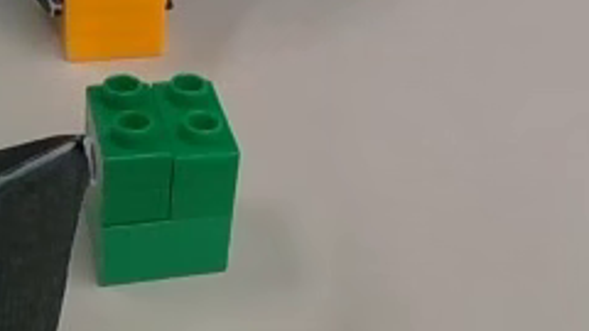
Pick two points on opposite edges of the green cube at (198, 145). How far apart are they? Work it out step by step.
Actual size ≈ 1.4 cm
Endpoints: (173, 149), (234, 141)
Size in the image = √((234 − 173)² + (149 − 141)²) = 62 px
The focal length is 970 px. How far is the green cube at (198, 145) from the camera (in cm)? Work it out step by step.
Distance from the camera = focal length × actual size / size in the image = 970 × 1.4 / 62 = 21.9 cm
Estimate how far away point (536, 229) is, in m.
0.275
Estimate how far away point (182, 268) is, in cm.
23.6
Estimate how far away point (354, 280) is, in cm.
24.7
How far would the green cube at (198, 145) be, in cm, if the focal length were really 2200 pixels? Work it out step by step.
Distance from the camera = focal length × actual size / size in the image = 2200 × 1.4 / 62 = 49.7 cm
